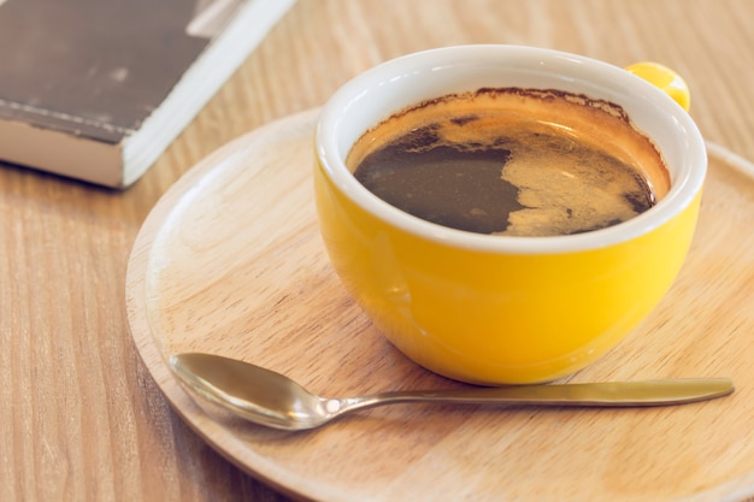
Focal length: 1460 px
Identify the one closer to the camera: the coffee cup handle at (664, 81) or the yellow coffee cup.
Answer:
the yellow coffee cup
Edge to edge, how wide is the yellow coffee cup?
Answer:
8.8 centimetres
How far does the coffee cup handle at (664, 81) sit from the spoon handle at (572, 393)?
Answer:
9.3 centimetres
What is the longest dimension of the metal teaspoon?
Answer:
13.3 centimetres
